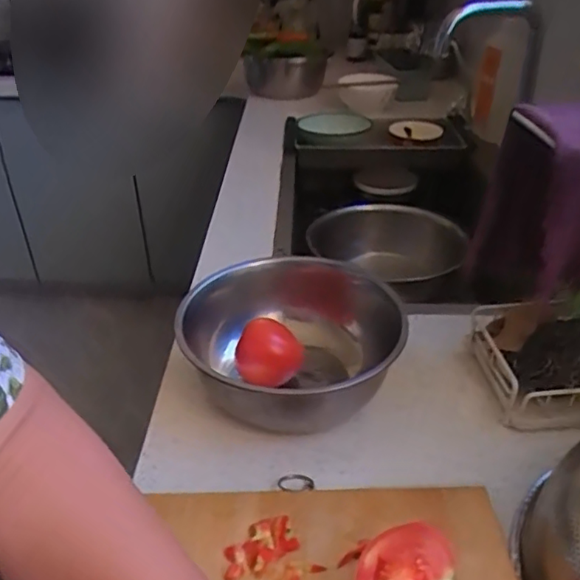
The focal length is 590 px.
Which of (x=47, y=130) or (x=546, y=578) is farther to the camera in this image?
(x=47, y=130)

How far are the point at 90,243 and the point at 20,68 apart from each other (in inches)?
24.24

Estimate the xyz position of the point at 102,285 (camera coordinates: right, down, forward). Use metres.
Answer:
(-0.670, -0.017, 2.120)

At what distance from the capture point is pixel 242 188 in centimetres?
134.4

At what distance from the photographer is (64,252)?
83.28 inches

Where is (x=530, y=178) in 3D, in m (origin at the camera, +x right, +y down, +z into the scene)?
(0.204, -0.095, 0.504)

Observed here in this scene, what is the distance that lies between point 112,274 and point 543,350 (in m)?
1.772

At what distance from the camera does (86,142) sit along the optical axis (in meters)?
2.002

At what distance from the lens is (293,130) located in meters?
1.288

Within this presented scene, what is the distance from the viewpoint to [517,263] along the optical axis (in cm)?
54.9

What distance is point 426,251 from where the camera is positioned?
3.651 ft

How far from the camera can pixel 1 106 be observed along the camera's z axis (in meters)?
1.990

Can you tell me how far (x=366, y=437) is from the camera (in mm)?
557

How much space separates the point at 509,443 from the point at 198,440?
28.9 centimetres

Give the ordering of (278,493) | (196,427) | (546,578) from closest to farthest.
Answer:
(546,578)
(278,493)
(196,427)

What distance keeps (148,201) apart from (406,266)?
1.137 meters

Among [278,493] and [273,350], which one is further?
[273,350]

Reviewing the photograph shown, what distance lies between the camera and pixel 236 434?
0.559 m

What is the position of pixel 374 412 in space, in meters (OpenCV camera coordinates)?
(0.084, 0.121, 0.586)

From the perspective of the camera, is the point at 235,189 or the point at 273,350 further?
the point at 235,189

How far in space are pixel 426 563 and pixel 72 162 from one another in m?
1.945

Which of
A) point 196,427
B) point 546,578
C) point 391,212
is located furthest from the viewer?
point 391,212

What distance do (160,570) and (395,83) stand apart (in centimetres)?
132.4
